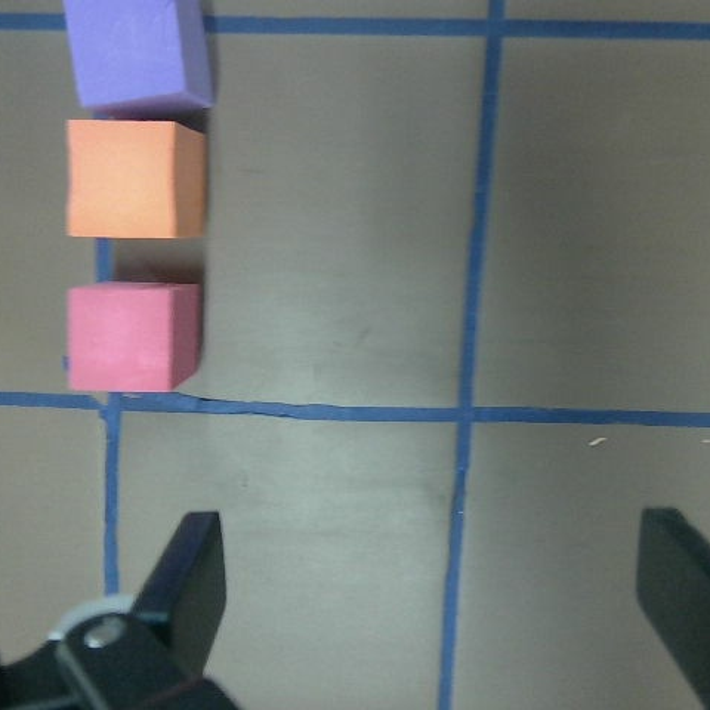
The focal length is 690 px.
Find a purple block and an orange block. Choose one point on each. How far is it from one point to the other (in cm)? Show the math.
Purple block: pixel (139, 51), depth ≈ 35.7 cm
Orange block: pixel (136, 170), depth ≈ 38.0 cm
Offset across the image ≈ 5.7 cm
Depth offset = 38.0 − 35.7 = 2.3 cm
Straight-line distance = √(offset across the image² + depth offset²) = √(5.7² + 2.3²) = 6.1 cm
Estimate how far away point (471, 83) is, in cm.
41.8
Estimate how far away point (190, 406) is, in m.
0.460
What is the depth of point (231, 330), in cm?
45.1
